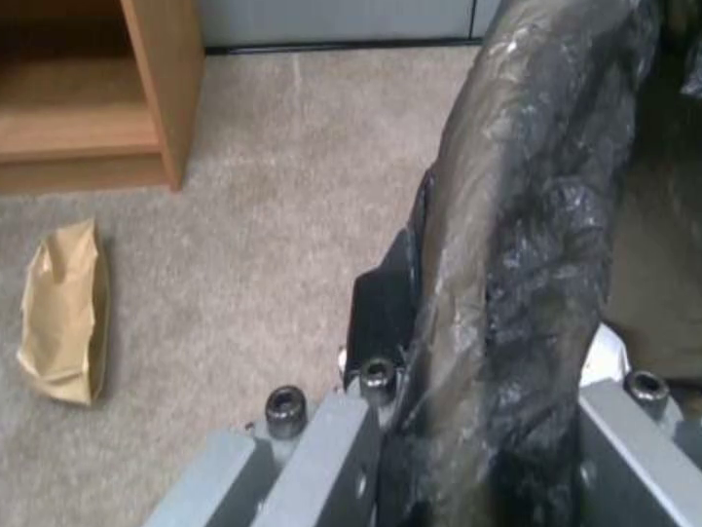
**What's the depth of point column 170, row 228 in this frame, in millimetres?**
Estimated at 778 millimetres.

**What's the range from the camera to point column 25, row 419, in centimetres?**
60.8 centimetres.

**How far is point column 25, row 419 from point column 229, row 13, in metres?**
Estimated: 0.660 metres.

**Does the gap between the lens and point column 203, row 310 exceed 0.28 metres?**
yes

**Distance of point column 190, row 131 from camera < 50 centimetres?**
no

